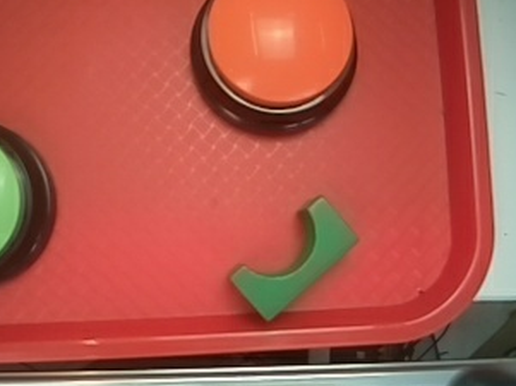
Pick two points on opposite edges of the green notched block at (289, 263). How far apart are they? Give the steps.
Real size ≈ 6.3 cm
Endpoints: (248, 301), (341, 217)
Size in the image = √((341 − 248)² + (301 − 217)²) = 125 px
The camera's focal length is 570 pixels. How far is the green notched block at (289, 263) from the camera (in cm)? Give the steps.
Distance = focal length × real size / size in the image = 570 × 6.3 / 125 = 28.7 cm
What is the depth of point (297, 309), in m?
0.306
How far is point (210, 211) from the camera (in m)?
0.305
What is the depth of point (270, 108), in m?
0.280
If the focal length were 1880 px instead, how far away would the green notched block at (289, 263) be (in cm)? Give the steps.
Distance = focal length × real size / size in the image = 1880 × 6.3 / 125 = 94.8 cm
